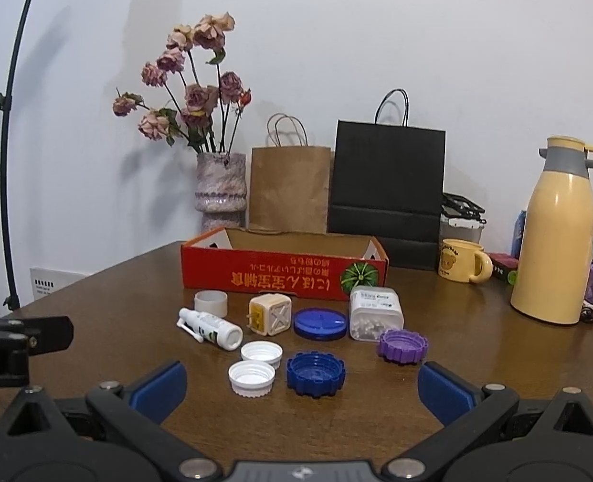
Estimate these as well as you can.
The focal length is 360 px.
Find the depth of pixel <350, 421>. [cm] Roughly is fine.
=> approximately 26 cm
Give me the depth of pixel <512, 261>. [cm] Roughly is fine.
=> approximately 77 cm
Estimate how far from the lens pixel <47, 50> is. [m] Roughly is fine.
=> approximately 1.00 m
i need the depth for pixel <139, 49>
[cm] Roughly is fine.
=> approximately 94 cm
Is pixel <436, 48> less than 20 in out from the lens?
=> no
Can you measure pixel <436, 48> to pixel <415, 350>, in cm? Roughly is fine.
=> approximately 82 cm
